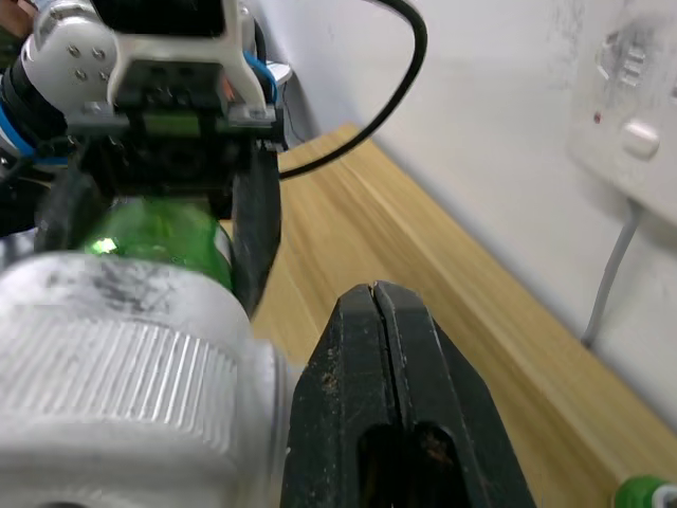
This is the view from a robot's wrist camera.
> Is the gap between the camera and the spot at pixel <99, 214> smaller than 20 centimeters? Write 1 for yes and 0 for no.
1
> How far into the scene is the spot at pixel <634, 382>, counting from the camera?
Approximately 34.1 centimeters
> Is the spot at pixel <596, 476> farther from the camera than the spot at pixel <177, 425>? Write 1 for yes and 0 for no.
1
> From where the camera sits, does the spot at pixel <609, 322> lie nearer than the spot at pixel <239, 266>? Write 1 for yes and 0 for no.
0
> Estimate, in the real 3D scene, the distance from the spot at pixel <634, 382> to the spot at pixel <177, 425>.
Approximately 40.0 centimeters
